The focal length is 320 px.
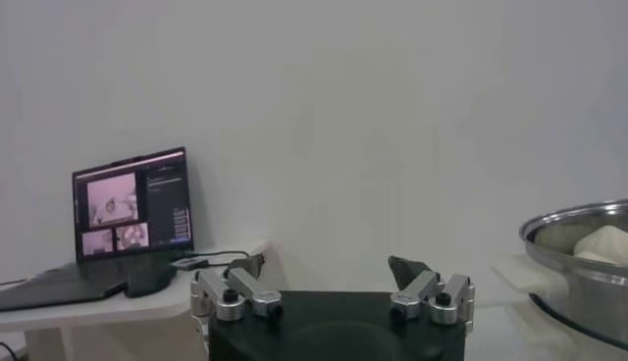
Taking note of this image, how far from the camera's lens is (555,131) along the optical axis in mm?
618

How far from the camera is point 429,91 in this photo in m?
0.673

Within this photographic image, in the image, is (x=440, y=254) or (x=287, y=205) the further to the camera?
(x=287, y=205)

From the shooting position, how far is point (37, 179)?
3.027ft

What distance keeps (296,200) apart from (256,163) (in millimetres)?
132

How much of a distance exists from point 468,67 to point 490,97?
2.98 inches

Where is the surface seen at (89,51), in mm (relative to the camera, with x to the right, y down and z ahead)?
(-615, -355, 870)

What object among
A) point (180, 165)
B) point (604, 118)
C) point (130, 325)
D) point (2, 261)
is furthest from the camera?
point (2, 261)

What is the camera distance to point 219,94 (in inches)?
30.92

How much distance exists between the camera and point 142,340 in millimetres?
854

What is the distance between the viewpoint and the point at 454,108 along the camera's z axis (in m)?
0.662

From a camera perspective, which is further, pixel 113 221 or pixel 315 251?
pixel 113 221

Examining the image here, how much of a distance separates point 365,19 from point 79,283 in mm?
785

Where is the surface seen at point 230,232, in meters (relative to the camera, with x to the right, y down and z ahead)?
(-0.209, 0.122, 0.787)

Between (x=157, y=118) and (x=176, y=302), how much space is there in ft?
1.800

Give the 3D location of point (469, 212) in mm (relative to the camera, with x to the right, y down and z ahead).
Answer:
(317, 62, 661)

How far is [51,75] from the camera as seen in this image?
90.1cm

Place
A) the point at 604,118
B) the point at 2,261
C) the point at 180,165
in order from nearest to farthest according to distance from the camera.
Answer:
the point at 604,118 → the point at 180,165 → the point at 2,261

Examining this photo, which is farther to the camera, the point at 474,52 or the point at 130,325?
the point at 130,325

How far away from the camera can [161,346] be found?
84.2cm

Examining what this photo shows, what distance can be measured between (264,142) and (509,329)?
0.614m

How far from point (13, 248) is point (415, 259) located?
114.4cm

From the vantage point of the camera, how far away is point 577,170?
610 millimetres
